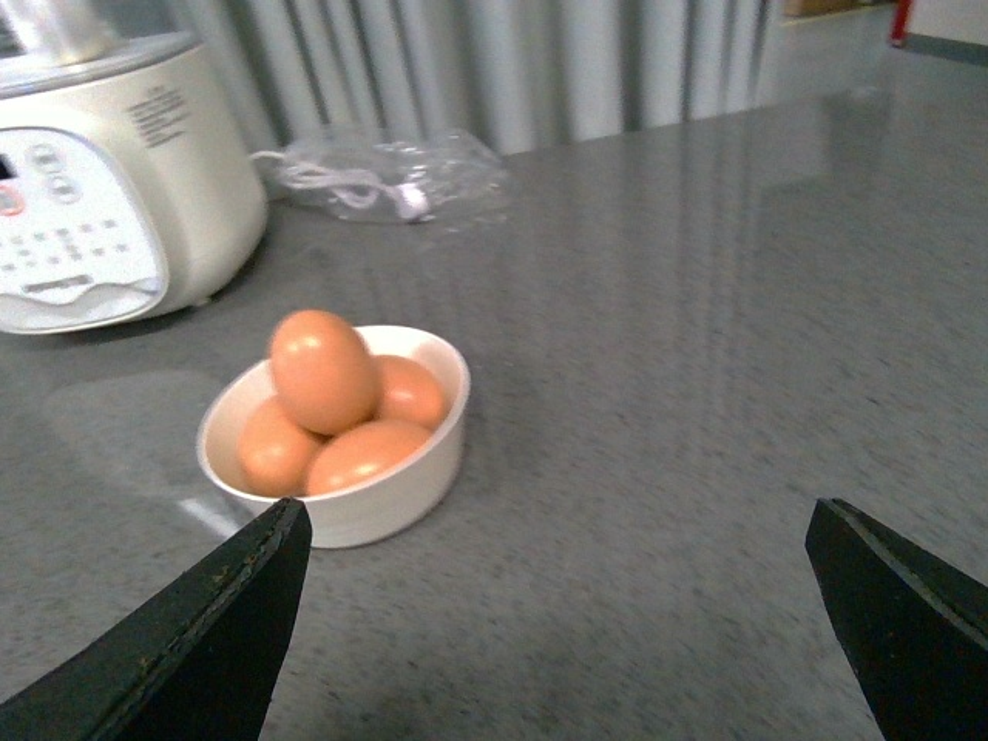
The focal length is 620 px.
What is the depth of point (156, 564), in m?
0.264
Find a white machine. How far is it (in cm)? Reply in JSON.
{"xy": [135, 204], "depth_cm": 37.4}
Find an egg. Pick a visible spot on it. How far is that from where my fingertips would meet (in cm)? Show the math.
Where the fingertips would meet: at (543, 516), depth ≈ 10.0 cm
Egg: at (324, 371), depth ≈ 24.1 cm
Ahead = object depth − fingertip depth = 24.1 − 10.0 = 14.1 cm
Right of the fingertips ≈ -7.5 cm
Down from the fingertips ≈ -2.5 cm
Total distance = √(ahead² + right² + down²) = √(14.1² + (-7.5)² + (-2.5)²) = 16.2 cm
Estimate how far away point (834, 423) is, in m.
0.277
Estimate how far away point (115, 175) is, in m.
0.364
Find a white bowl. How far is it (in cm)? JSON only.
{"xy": [365, 513], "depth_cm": 23.1}
